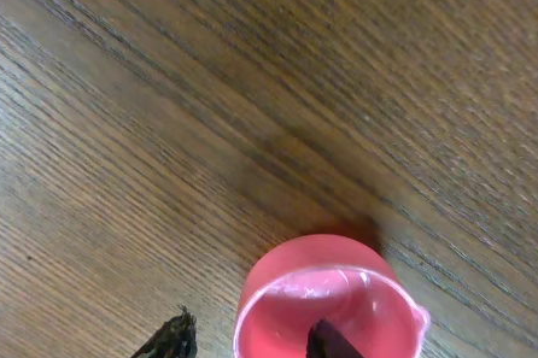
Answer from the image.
You're trying to reach the pink scoop at pixel x=325, y=289. Move left or right? Return JSON. Answer: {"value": "right"}
How far should the end effector advance along its axis to be level with the pink scoop at pixel x=325, y=289? Report lengths in cm. A rough figure will do. Return JSON. Answer: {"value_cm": 2}
